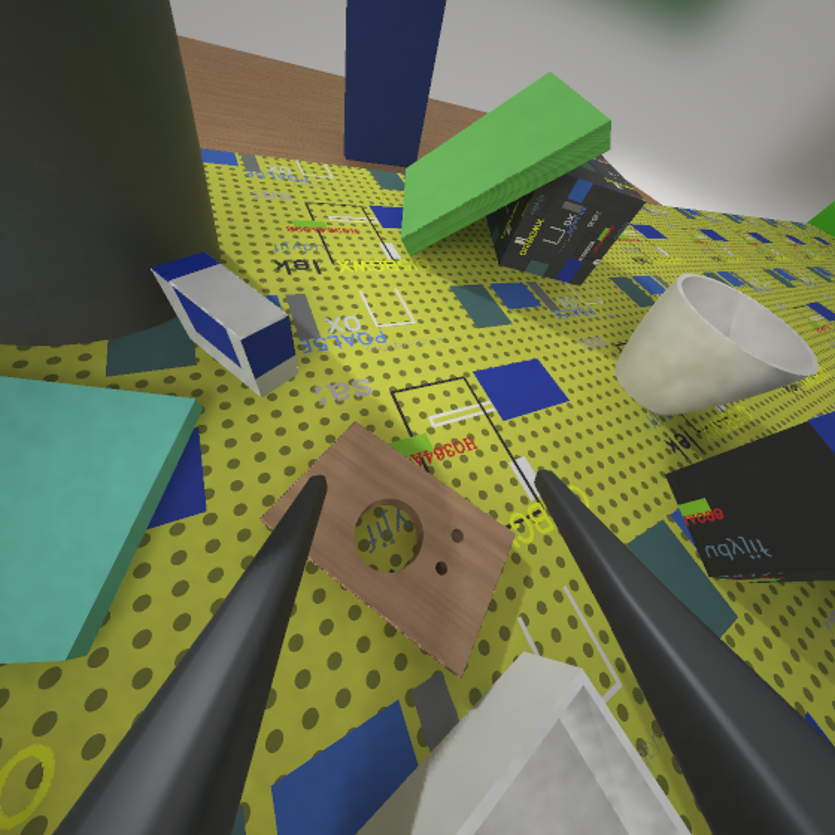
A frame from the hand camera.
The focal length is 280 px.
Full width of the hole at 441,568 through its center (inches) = 0.2
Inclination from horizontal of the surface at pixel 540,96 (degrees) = 41
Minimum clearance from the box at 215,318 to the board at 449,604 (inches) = 1.8
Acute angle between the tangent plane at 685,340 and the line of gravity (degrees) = 7
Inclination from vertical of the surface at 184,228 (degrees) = 7
